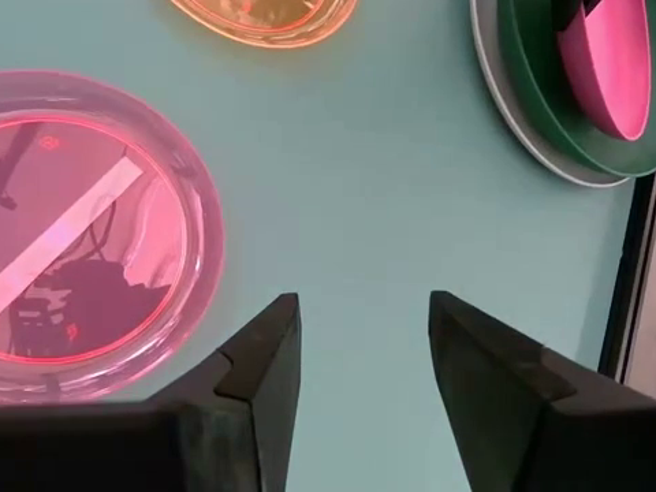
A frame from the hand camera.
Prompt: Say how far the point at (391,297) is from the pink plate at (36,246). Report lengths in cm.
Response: 20.5

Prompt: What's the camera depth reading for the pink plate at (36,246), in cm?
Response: 20.6

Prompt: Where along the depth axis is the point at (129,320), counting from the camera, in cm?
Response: 22.2

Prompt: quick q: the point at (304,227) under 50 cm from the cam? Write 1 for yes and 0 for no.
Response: 1

